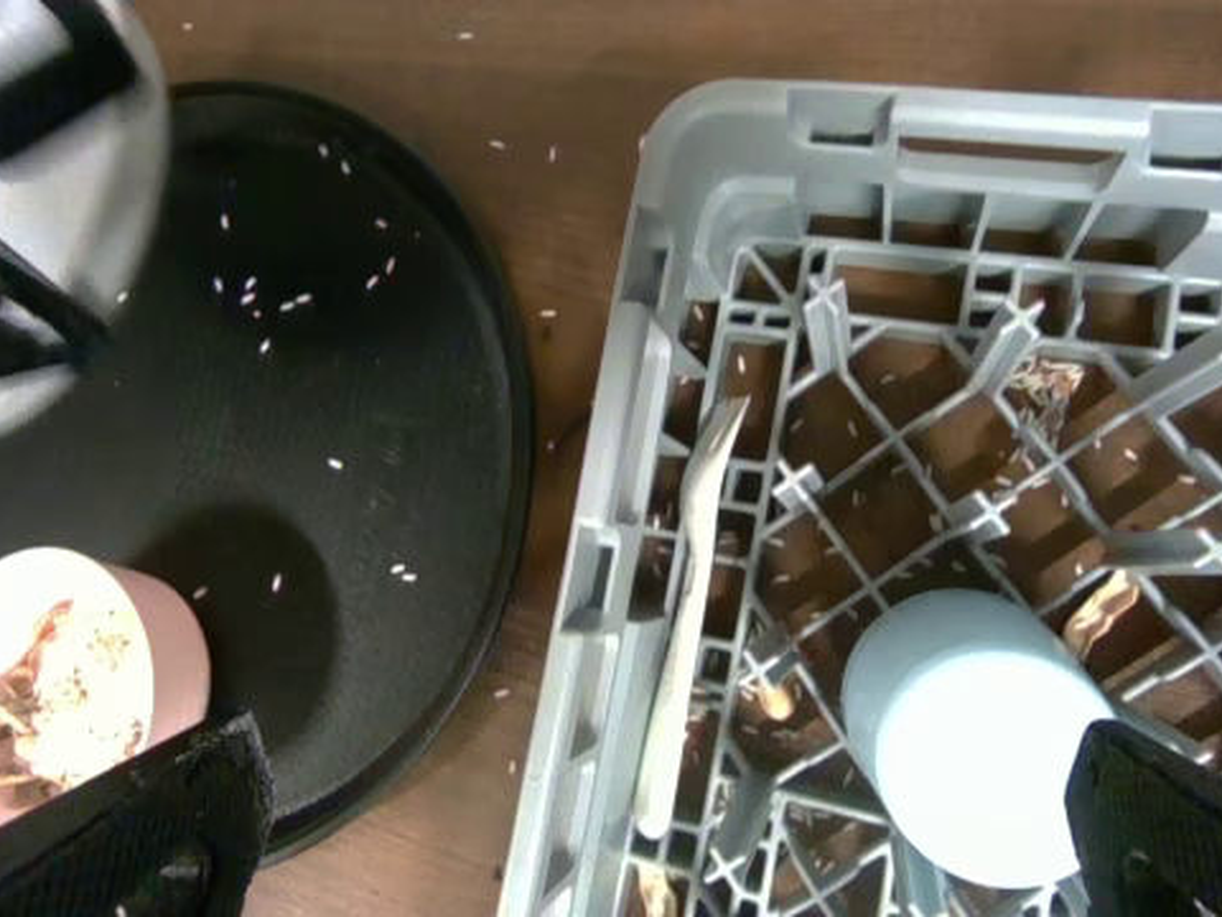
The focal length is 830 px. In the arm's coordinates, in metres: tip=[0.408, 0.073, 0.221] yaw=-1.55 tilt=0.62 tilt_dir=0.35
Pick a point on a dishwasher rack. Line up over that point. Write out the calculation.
Dishwasher rack: at (999, 115)
Where the gripper would land: (791, 640)
Offset right in the image ≈ 0.065 m
Offset up in the image ≈ 0.146 m
Image right, in the arm's axes = (cos(yaw), sin(yaw)) = (cos(-1.55), sin(-1.55)) = (0.021, -1.000)
Image up, in the arm's axes = (-sin(yaw), cos(yaw)) = (1.000, 0.021)
Move = offset right * image right + offset up * image up = 0.065 * (0.021, -1.000) + 0.146 * (1.000, 0.021) = (0.147, -0.062) m
New position = tip + move = (0.408, 0.073) + (0.147, -0.062) = (0.555, 0.011) m
Distance to move = sqrt(0.147^2 + (-0.062)^2) = 0.160 m
Lined up before moving (within 0.02 m)? 0.160 >= 0.02, so no
